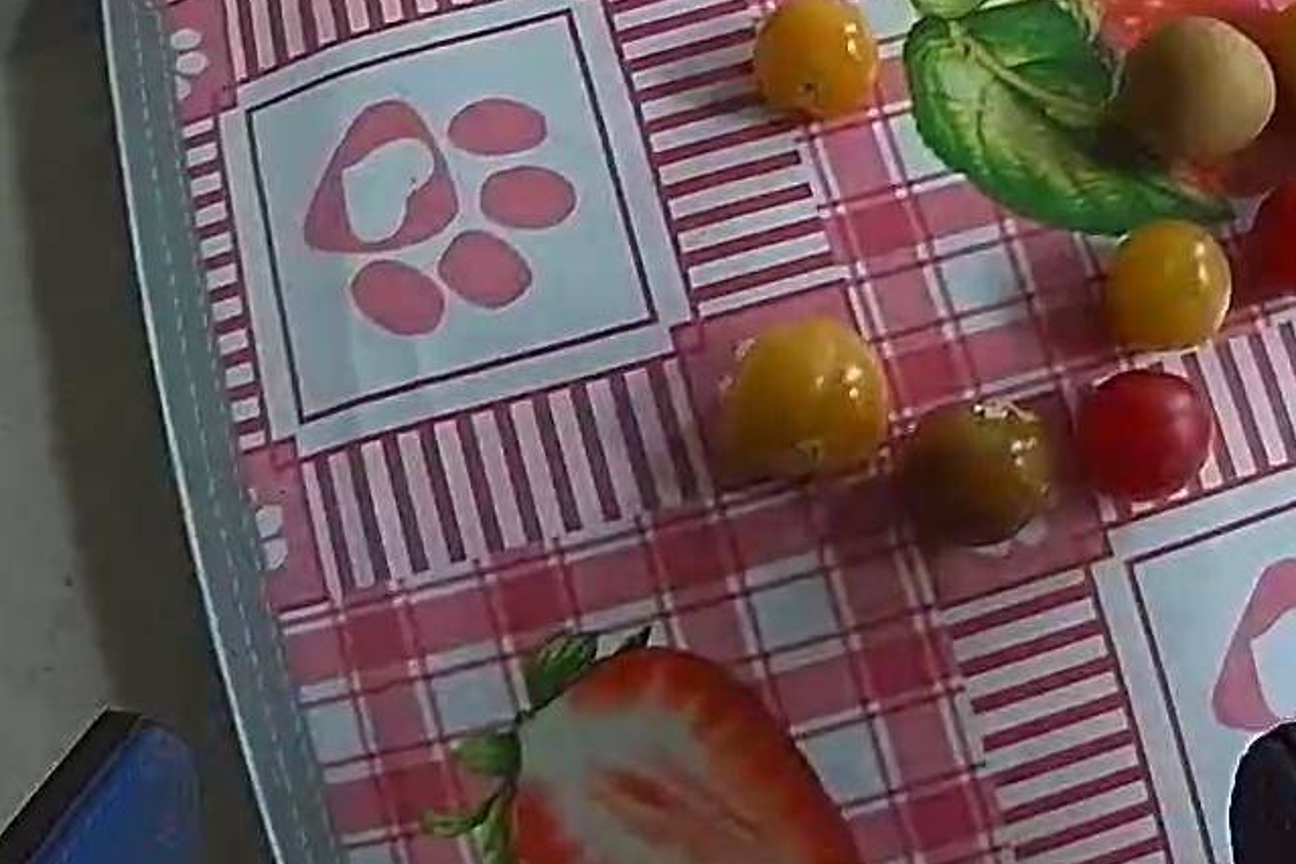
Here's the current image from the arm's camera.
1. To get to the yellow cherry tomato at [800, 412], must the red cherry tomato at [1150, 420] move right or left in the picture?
left
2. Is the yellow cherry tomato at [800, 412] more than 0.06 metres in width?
no
